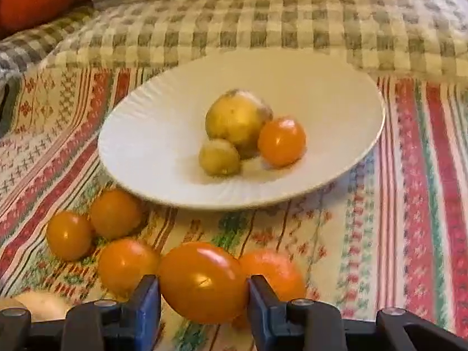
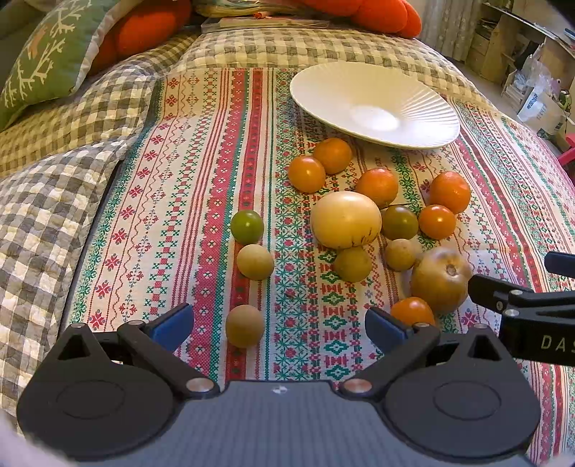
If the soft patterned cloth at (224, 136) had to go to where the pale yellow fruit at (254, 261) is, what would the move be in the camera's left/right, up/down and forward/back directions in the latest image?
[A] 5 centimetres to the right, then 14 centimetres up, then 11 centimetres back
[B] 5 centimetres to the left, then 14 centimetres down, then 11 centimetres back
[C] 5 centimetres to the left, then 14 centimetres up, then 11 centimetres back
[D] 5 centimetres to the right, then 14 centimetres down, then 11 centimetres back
[D]
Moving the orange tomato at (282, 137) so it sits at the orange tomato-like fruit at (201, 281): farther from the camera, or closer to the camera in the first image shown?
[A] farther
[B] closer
[B]
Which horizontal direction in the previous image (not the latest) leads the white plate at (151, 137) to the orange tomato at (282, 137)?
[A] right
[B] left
[A]
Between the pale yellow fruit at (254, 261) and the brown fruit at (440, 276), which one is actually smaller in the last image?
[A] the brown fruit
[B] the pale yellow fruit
[B]
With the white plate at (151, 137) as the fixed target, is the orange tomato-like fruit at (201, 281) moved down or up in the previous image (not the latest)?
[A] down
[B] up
[B]
